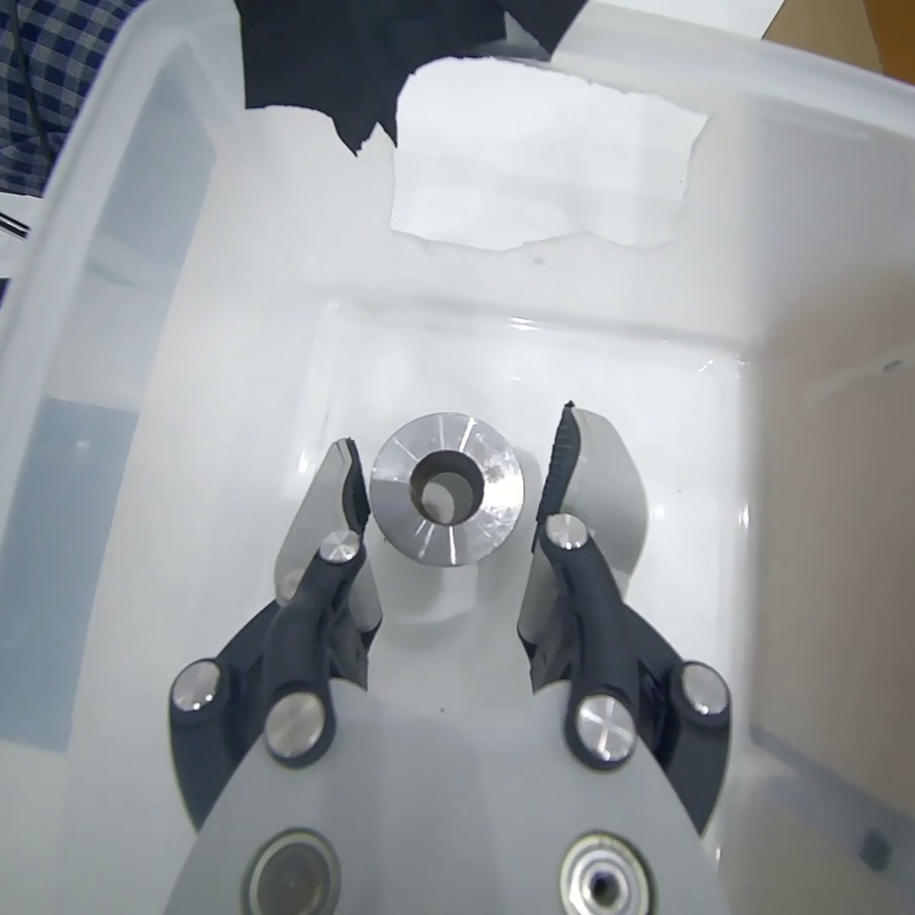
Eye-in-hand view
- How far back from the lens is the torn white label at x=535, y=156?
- 9.5 centimeters.
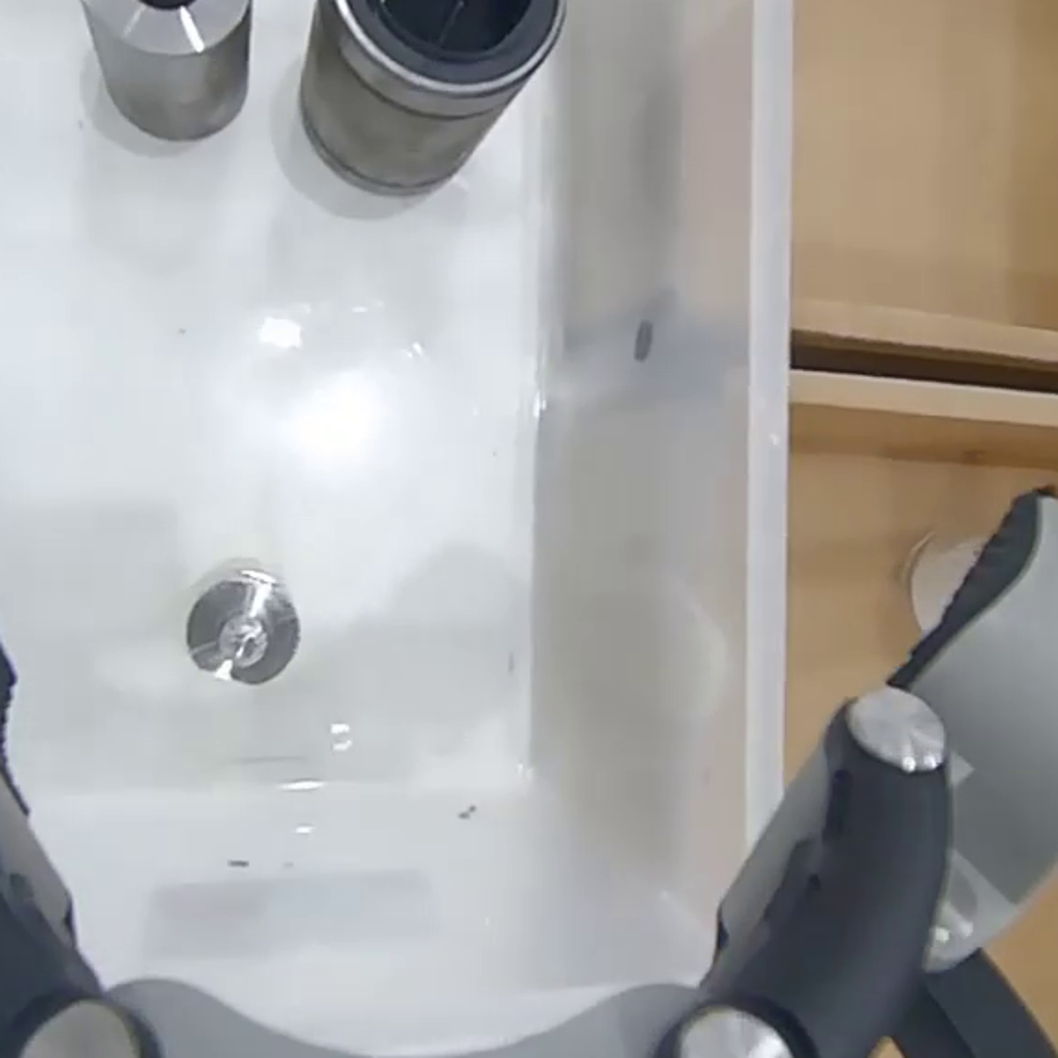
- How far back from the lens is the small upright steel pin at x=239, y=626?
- 19.5 centimeters.
